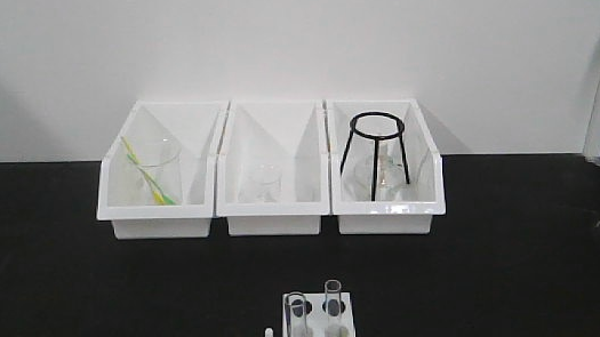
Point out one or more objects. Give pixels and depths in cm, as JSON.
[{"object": "large clear glass beaker", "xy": [158, 162], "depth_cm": 95.7}, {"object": "small clear glass beaker", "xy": [268, 177], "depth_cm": 92.0}, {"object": "yellow green stirring rod", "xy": [160, 195], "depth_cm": 86.0}]
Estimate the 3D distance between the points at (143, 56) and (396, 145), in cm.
44.7
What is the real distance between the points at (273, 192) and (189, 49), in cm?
26.6
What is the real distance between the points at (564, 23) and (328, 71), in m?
0.39
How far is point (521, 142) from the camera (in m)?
1.00
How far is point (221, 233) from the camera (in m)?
0.81
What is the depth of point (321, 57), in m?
0.92
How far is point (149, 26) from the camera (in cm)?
89.1
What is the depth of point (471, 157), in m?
1.00
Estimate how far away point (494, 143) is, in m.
1.00
